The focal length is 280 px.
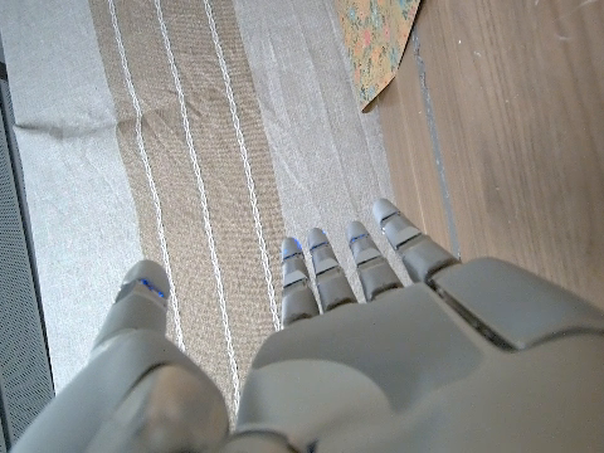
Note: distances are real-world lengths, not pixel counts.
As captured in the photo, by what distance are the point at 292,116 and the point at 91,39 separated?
499mm

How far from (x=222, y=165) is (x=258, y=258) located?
194 mm

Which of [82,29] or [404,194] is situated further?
[82,29]

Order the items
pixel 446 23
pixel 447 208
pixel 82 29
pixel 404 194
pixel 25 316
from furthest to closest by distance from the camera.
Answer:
pixel 25 316
pixel 82 29
pixel 404 194
pixel 447 208
pixel 446 23

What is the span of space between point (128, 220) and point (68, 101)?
29.7 centimetres

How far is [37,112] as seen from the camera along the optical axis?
662 mm

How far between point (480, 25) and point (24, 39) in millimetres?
954

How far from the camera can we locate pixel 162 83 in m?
0.613

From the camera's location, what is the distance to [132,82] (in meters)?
0.625

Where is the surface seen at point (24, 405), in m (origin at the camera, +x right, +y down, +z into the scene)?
(-1.092, 0.650, 1.094)

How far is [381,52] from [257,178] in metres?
0.301

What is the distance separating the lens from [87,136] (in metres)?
0.633

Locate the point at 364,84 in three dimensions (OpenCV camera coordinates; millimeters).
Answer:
(106, -220, 479)

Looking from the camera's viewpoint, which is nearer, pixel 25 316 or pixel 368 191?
pixel 368 191

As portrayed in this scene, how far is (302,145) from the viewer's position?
567 millimetres

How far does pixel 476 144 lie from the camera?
208mm

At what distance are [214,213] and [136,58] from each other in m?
0.364

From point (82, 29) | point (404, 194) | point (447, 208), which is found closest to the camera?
point (447, 208)

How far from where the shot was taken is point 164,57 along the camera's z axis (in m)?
0.616

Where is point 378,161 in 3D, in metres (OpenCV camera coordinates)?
(0.149, -0.116, 0.550)

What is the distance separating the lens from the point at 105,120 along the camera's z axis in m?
0.630

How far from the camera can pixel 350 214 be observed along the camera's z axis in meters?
0.554

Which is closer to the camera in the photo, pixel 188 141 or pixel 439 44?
pixel 439 44
